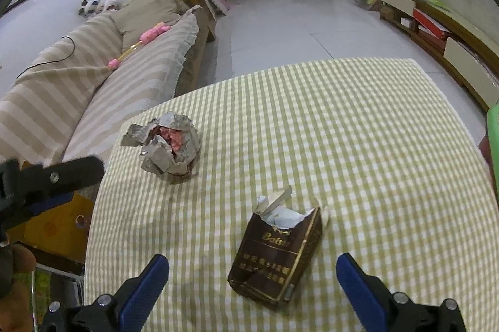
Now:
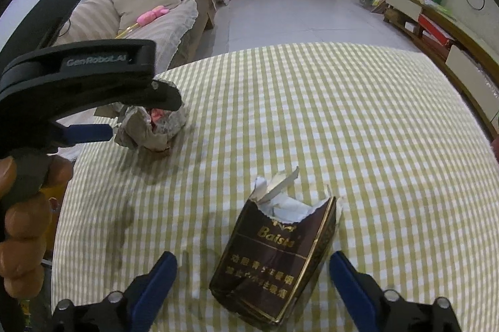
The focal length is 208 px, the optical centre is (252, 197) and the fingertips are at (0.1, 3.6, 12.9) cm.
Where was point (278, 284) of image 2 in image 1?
[278, 274]
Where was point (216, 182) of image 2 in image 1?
[229, 198]
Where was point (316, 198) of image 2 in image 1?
[309, 207]
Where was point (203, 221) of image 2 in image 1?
[221, 229]
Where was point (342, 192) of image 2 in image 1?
[330, 202]
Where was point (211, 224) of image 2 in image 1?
[227, 232]
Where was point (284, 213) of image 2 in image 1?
[282, 221]
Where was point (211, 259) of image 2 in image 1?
[228, 259]
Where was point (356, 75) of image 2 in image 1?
[344, 92]
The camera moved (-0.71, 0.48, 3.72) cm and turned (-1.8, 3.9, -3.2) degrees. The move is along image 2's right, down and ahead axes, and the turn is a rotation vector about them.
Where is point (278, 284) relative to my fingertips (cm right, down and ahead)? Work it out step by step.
In image 1: (278, 274)
Lens distortion: small
Corrected for the turn = (278, 274) rotated by (1.8, -3.9, 3.2) degrees = (259, 267)
Disparity in x = 259 - 278 = -19 px
Pixels from centre = 259 - 252 = 7 px
Depth = (focal length × move right - pixels from centre × move ahead) / disparity = (208 × (-0.71) - 7 × 3.72) / (-19) = (-147.68 - 26.04) / (-19) = -173.72 / (-19) = 9.1 cm
Right of the camera ≈ 1.2 cm
Down from the camera ≈ 4.1 cm
Offset = (right, down, depth) - fingertips = (1.2, 4.1, 9.1) - (0.1, 3.6, 12.9) = (1.1, 0.5, -3.8) cm
Would closing now pinch that exact spot? maybe
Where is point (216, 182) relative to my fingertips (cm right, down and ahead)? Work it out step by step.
In image 1: (229, 198)
Lens distortion: small
Corrected for the turn = (229, 198) rotated by (1.8, -3.9, 3.2) degrees = (215, 190)
Disparity in y = 190 - 182 = 8 px, too small to triangulate
Depth ≈ 14.7 cm
Right of the camera = (x - centre x) × depth / focal length = (216 - 252) × 14.7 / 208 = -2.5 cm
Down from the camera = (y - centre y) × depth / focal length = (182 - 197) × 14.7 / 208 = -1.1 cm
Offset = (right, down, depth) - fingertips = (-2.5, -1.1, 14.7) - (0.1, 3.6, 12.9) = (-2.6, -4.7, 1.8) cm
Would closing now pinch that exact spot? no
